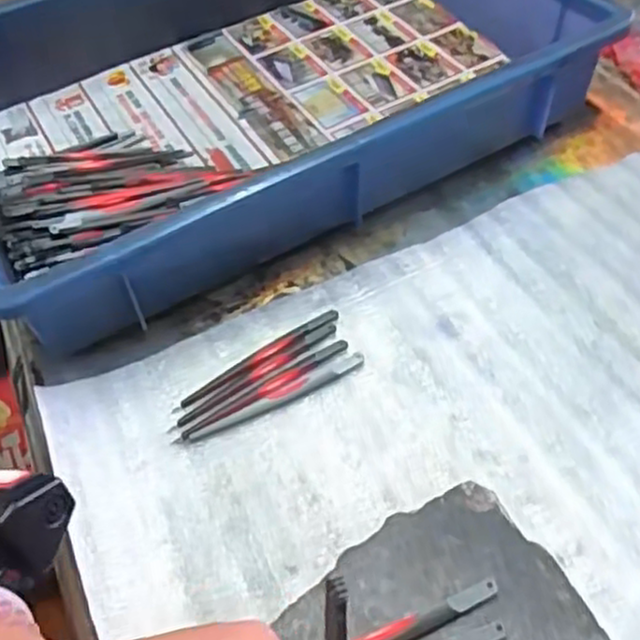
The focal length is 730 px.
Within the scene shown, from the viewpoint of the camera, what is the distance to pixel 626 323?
41.5 cm

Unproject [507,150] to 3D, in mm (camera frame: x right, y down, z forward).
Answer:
(131, -119, 513)

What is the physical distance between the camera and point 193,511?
1.201 ft

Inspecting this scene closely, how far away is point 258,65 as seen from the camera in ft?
1.928

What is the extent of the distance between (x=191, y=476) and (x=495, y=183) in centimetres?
27.8

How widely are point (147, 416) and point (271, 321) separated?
9.1cm

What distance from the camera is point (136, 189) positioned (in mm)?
454

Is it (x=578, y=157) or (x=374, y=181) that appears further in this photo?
(x=578, y=157)

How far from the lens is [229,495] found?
0.371 m

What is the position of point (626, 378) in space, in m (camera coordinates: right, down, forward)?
(0.162, 0.031, 0.393)

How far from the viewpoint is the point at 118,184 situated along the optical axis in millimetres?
454

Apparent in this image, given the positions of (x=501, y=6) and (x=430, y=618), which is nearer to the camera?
(x=430, y=618)

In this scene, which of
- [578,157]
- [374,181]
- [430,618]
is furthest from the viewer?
[578,157]

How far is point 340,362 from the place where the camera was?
412 mm

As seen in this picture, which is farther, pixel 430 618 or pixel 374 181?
pixel 374 181

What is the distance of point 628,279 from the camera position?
0.444 m

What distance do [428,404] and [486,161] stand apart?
0.202 metres

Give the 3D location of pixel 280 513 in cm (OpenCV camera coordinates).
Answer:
(-1.9, 9.4, 35.9)

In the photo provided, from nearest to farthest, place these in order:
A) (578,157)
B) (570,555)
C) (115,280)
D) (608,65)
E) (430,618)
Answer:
(430,618) < (570,555) < (115,280) < (578,157) < (608,65)

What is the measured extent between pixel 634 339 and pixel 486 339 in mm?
80

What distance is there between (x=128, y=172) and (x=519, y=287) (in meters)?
0.255

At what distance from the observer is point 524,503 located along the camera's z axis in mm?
357

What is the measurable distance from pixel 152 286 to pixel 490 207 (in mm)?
223
